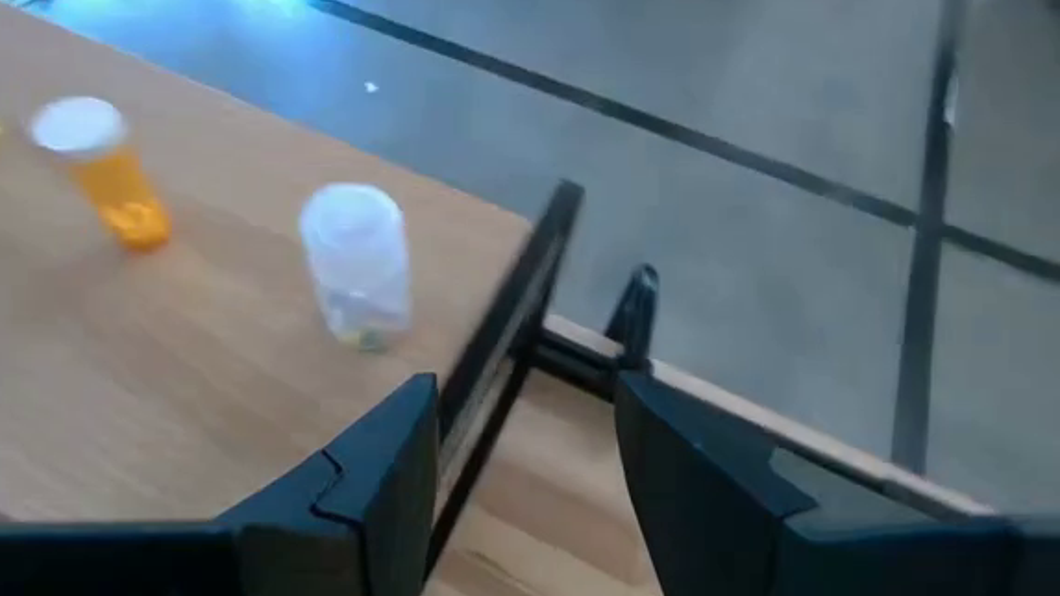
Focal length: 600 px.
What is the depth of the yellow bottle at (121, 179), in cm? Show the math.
True size ~ 6.4 cm
Edges: (56, 101), (167, 233)
Size in pixels = sqrt((167 - 56)**2 + (233 - 101)**2) = 172 px
Distance from the camera = focal length * true size / size in pixels = 600 * 6.4 / 172 = 22.3 cm
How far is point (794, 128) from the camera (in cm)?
184.0
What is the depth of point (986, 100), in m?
2.003
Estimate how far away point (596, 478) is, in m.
0.368
